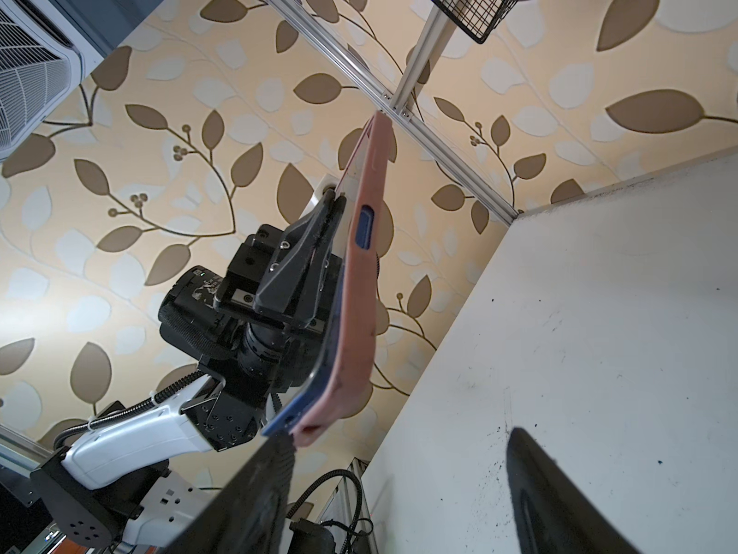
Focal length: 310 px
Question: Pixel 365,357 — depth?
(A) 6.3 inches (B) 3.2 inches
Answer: B

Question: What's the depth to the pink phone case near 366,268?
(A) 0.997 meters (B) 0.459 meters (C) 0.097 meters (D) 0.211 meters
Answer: C

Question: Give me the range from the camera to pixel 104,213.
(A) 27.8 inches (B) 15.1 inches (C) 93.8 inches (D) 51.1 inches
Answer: A

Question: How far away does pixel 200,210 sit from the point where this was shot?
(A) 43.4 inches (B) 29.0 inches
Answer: B

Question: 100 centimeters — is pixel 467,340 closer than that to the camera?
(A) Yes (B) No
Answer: A

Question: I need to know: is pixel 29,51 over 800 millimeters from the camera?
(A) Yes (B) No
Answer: A

